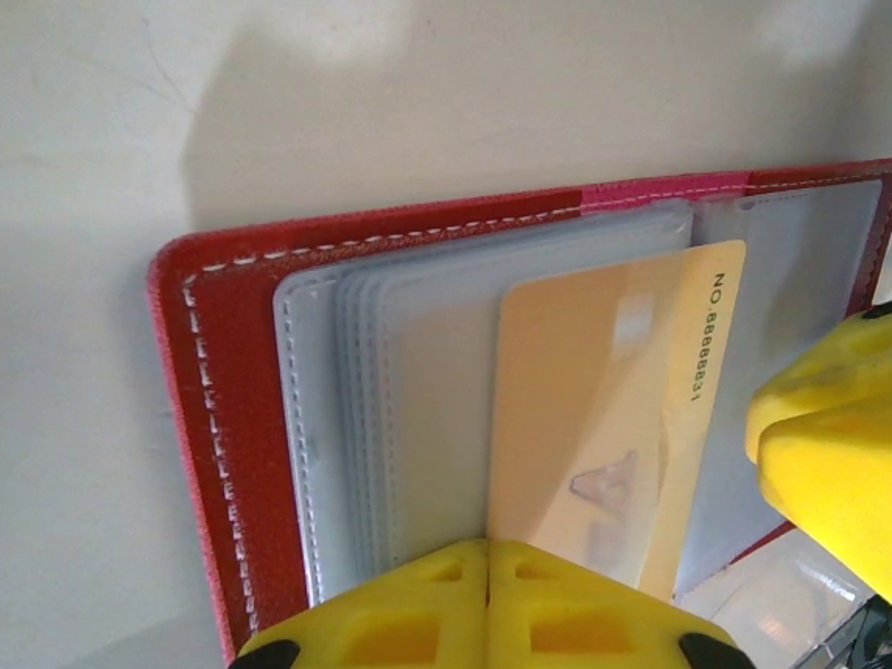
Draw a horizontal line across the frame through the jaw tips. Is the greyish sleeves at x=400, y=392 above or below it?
above

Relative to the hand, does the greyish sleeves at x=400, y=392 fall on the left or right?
left

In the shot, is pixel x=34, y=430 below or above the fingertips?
above

